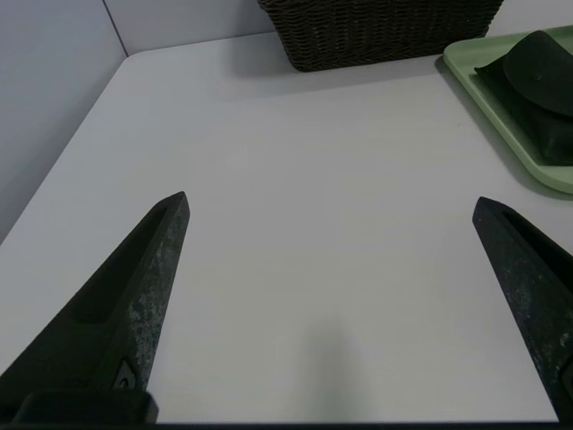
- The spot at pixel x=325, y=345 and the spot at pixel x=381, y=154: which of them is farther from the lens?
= spot at pixel x=381, y=154
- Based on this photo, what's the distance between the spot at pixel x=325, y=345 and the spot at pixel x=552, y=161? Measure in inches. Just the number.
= 8.8
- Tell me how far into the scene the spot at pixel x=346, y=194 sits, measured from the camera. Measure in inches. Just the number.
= 11.8
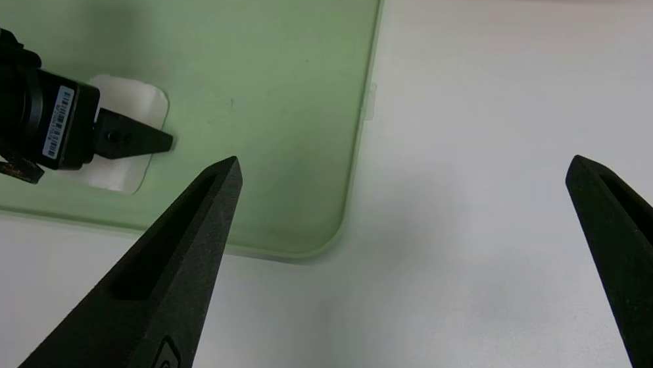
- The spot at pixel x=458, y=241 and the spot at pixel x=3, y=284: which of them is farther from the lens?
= spot at pixel x=3, y=284
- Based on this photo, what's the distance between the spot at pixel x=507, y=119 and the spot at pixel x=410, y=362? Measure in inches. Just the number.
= 7.2
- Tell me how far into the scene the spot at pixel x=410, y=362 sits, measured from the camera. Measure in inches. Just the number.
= 10.6
